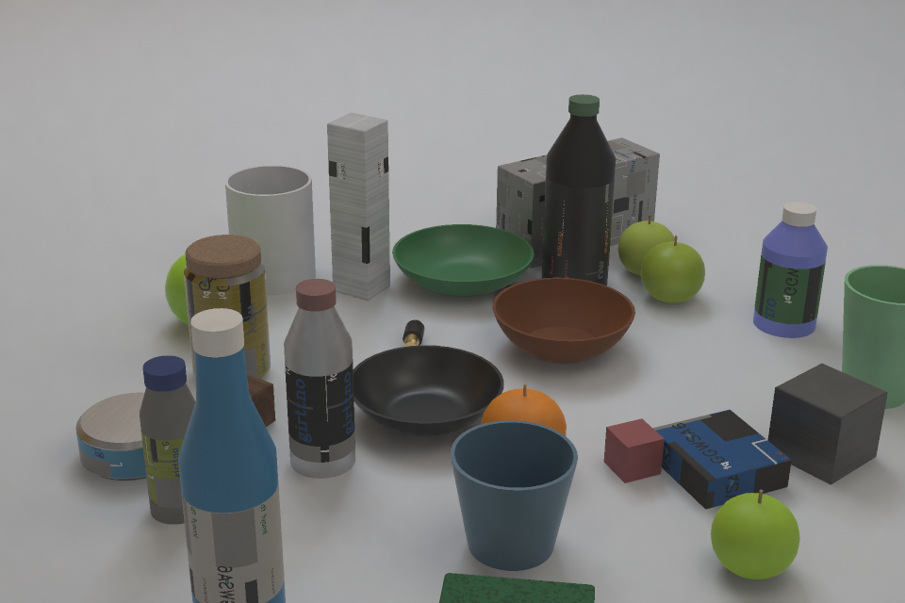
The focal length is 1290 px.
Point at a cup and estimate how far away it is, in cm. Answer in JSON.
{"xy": [876, 329], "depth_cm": 108.5}
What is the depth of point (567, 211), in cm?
128.1
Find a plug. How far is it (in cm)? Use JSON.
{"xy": [413, 334], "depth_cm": 120.9}
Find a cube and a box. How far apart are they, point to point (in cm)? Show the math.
Cube: at (633, 450), depth ~ 100.7 cm
Box: at (359, 204), depth ~ 126.2 cm
Gap in the image plane ~ 31.3 cm
Depth gap = 126.2 - 100.7 = 25.5 cm
Straight-line distance = sqrt(gap in the image plane**2 + depth gap**2) = sqrt(31.3**2 + 25.5**2) = 40.4 cm
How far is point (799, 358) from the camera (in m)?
1.20
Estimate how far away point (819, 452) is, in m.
1.02
